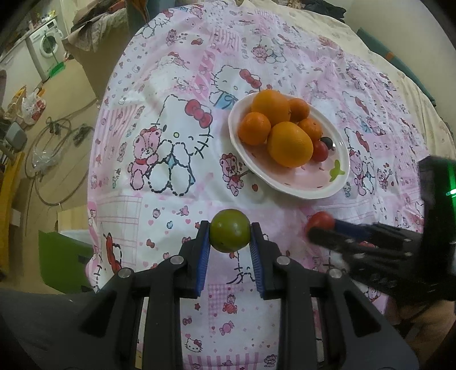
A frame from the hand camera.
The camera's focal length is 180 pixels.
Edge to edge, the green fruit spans 2.6 centimetres.
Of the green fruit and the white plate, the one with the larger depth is the white plate.
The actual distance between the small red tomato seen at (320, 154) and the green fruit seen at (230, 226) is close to 19.5 centimetres.
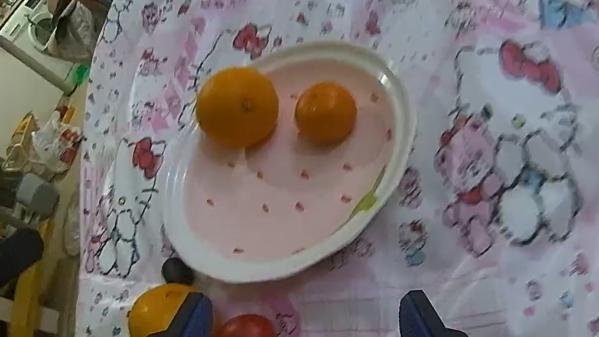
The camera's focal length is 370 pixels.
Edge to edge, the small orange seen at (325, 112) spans 4.1 centimetres.
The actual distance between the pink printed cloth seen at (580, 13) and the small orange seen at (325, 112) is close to 20.9 centimetres.
